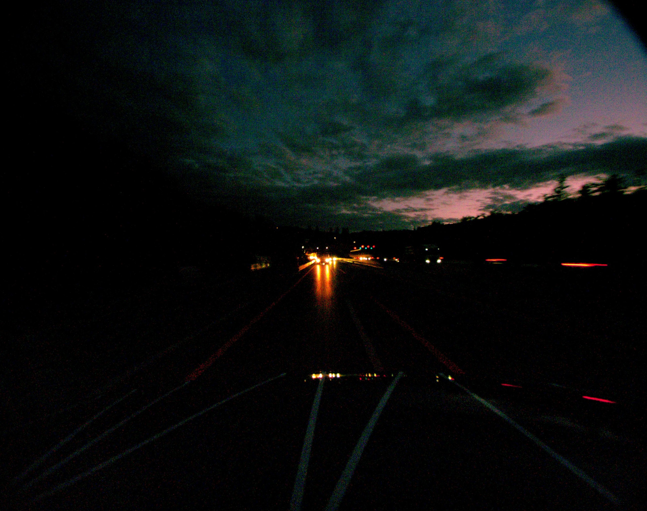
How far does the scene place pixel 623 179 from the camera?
34155mm

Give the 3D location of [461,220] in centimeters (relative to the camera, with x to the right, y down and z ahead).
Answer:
(4354, -1179, 7210)

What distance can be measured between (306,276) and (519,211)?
2549 inches

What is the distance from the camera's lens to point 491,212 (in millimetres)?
63176

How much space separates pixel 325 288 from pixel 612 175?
2169 inches

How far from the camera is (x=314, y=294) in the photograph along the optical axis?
10041 millimetres

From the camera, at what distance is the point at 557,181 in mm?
44306

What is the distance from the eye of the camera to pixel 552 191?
152 ft

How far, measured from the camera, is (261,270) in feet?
100

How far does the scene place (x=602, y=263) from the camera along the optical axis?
57.5ft

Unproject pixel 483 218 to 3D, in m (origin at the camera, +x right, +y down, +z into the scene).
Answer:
(48.13, -12.10, 68.88)

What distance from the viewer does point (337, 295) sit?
9829 mm

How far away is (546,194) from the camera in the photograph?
156ft

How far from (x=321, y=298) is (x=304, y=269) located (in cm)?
2044

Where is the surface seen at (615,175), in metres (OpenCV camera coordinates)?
(47.18, -13.45, 36.82)
